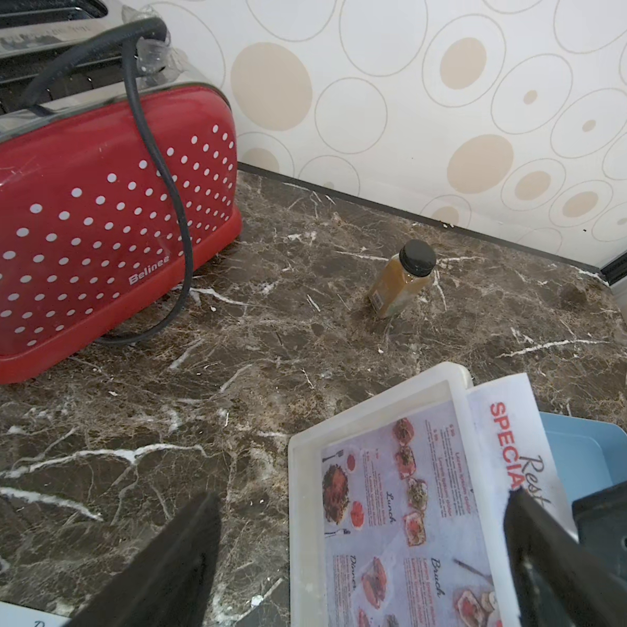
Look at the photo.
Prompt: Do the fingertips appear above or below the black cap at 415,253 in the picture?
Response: Below

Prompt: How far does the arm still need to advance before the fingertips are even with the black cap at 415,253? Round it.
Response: 0.33 metres

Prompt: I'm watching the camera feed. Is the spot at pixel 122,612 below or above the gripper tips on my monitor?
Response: Below

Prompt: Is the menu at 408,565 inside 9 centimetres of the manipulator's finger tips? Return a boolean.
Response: False

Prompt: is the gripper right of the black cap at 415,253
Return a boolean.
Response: False

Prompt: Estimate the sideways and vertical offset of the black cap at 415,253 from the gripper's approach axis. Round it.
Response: Right: 0.06 metres / down: 0.04 metres

